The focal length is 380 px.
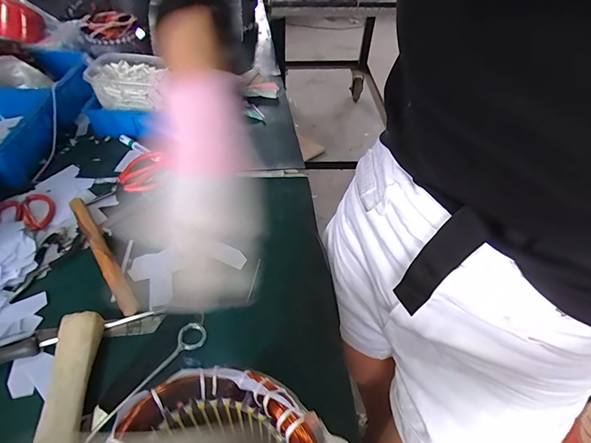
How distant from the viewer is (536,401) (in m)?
0.37

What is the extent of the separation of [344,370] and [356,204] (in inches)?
10.17

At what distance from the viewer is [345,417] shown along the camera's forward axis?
54.4 centimetres

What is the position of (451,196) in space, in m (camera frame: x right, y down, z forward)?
(0.129, -0.021, 0.320)

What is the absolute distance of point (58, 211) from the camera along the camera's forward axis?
55.7 centimetres

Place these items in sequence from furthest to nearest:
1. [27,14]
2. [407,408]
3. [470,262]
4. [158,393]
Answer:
[27,14] > [407,408] > [470,262] > [158,393]

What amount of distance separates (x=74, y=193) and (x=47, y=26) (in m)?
0.47

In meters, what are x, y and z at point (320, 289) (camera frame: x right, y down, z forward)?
(0.035, 0.099, 0.549)

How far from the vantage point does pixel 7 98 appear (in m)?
0.65

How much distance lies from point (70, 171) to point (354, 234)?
49.3 cm

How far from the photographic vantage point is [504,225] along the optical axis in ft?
1.02

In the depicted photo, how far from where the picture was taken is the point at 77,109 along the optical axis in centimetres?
71.3

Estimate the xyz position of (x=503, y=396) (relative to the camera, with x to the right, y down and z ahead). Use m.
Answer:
(0.203, 0.171, 0.378)

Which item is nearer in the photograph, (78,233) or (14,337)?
(14,337)

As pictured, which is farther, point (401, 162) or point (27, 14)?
point (27, 14)

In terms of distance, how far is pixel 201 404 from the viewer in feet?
0.87

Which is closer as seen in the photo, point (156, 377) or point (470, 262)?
point (470, 262)

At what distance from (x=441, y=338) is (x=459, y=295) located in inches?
3.23

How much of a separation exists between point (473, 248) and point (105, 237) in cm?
48.5

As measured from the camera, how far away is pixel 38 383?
392 mm

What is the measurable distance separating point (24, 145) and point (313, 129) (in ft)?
5.25

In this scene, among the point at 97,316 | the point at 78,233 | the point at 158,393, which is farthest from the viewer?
the point at 78,233

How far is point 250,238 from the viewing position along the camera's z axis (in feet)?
0.81
